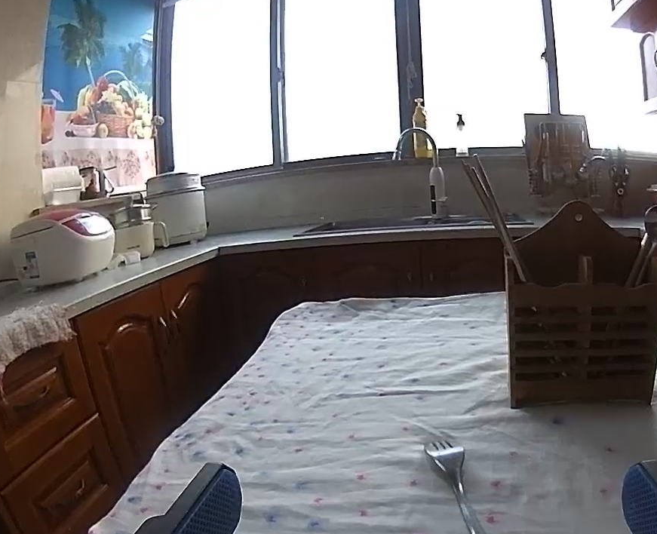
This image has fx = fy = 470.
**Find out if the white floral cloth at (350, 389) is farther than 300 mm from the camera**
yes

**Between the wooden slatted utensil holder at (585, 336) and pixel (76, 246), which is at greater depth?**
Farther: pixel (76, 246)

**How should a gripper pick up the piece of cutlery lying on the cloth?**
By the handle, avoiding the tines

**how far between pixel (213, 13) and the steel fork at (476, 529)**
Somewhere around 2623 mm.

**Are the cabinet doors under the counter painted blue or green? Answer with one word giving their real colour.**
Brown

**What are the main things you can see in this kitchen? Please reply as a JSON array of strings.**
["fork", "patterned tablecloth", "wooden utensil holder", "chopsticks", "rice cooker", "faucet", "sink", "yellow pump bottle", "wooden cabinets", "windows", "fruit basket picture"]

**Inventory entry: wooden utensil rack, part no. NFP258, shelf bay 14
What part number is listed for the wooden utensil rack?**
The part number listed is NFP258.

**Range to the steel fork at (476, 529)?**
About 245 mm.

